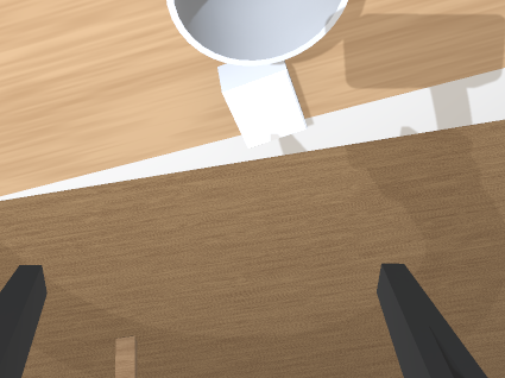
- Robot self-check: advance 46 cm in gripper direction; still short of the block? Yes or no?
- No
- Gripper needs to go left or right to reach the block? Tell me briefly.
- With the gripper as reference, the block sits to the right.
- Right or left: which way to slide the gripper toward pixel <89, 2>? Tell me briefly.
- Aligning the TCP with pixel <89, 2> requires a shift to the left.
- I need to line up with pixel <177, 142>. How far sideways? Tell me briefly.
- Taken left-right from the claw, pixel <177, 142> is located 2.1 cm to the left.
